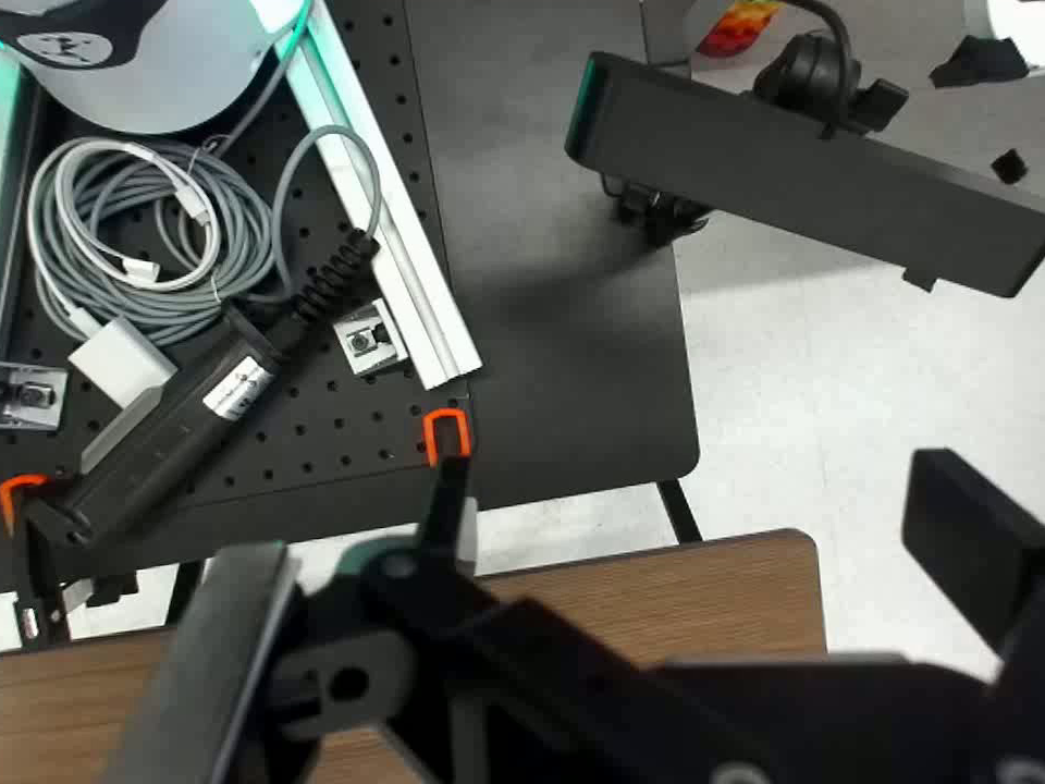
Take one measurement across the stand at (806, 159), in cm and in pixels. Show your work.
Actual size ≈ 16.5 cm
Opposite edges: (572, 120), (1043, 199)
Apparent size = sqrt((1043 - 572)^2 + (199 - 120)^2) = 478 px
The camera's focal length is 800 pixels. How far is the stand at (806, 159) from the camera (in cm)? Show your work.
Distance from the camera = focal length * actual size / apparent size = 800 * 16.5 / 478 = 27.6 cm
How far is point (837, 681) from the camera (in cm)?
9.3
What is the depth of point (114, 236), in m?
0.51
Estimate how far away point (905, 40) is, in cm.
132.9
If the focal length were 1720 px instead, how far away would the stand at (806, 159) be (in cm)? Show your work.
Distance from the camera = focal length * actual size / apparent size = 1720 * 16.5 / 478 = 59.4 cm
